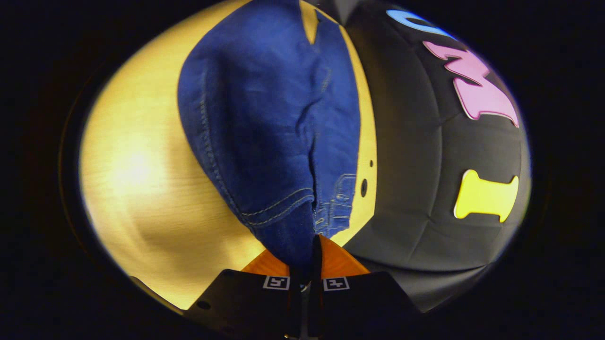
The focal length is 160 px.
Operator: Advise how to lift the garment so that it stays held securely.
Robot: Pinch a fold firmly, then lift slowly.
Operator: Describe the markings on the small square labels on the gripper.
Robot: Black-and-white blocky marker patterns.
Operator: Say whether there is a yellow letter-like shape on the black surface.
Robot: Yes, there is.
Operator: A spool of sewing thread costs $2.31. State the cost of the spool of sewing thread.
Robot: The spool of sewing thread costs $2.31.
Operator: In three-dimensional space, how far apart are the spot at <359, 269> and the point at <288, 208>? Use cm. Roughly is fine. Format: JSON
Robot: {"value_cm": 8}
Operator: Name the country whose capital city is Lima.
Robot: Lima is the capital of Peru.
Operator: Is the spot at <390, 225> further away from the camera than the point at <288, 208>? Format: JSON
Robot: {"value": true}
